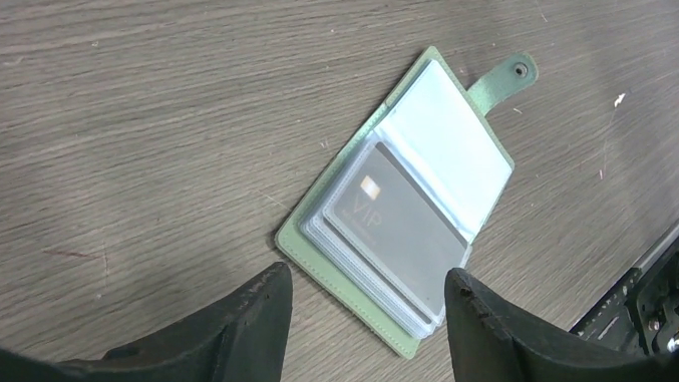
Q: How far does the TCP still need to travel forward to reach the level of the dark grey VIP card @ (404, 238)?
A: 6 centimeters
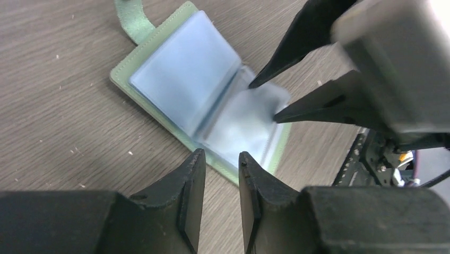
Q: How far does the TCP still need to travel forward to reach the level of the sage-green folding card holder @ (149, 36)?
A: 9 centimeters
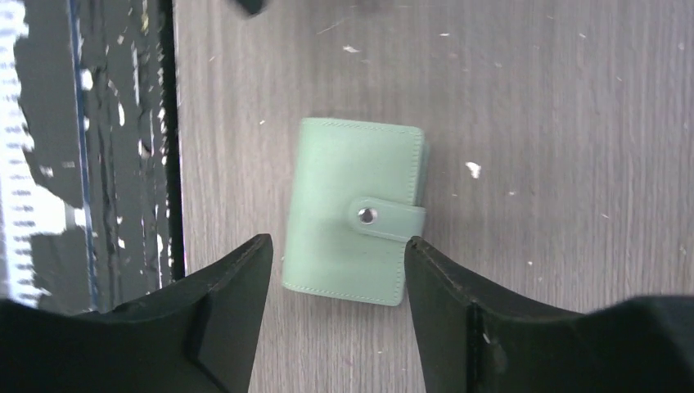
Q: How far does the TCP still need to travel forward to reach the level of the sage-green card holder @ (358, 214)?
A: 4 centimeters
